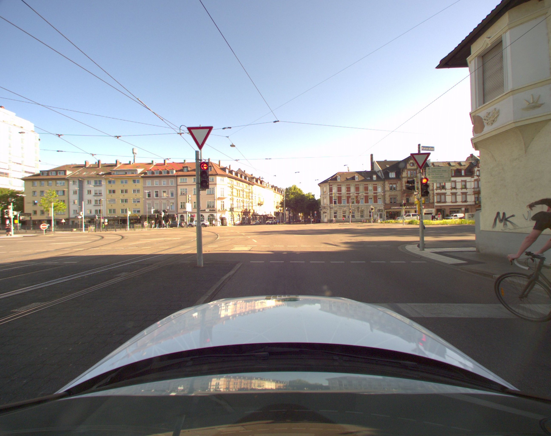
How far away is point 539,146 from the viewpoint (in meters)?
5.79

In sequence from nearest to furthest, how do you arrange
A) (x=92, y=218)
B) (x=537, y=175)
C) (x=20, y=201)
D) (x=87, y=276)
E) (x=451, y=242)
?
(x=87, y=276) → (x=537, y=175) → (x=451, y=242) → (x=92, y=218) → (x=20, y=201)

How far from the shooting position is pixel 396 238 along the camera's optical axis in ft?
45.1

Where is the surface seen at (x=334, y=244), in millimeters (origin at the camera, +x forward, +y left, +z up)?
(11367, -3029, -1493)

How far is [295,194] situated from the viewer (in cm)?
6826

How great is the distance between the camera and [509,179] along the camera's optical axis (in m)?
6.58

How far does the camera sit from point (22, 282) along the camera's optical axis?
4.88 meters

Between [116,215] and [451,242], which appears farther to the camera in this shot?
[116,215]

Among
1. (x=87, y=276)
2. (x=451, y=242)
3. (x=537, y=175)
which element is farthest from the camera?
(x=451, y=242)

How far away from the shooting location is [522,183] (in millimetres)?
6238

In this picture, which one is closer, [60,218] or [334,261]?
[334,261]

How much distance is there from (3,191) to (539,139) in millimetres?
112755

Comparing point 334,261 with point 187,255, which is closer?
point 334,261

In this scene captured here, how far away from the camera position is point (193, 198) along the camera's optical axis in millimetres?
58163

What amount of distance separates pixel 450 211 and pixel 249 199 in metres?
60.5

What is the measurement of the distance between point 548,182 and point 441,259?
10.9 ft

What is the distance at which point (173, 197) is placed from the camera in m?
58.3

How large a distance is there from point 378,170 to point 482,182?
5880 centimetres

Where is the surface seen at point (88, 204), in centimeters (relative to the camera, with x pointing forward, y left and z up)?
(5861, 5429, 331)

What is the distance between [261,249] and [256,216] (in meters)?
70.1

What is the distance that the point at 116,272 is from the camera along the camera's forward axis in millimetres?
5643

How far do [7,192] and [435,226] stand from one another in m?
115

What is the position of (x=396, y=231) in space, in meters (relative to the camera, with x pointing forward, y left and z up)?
(19.13, -10.83, -1.35)
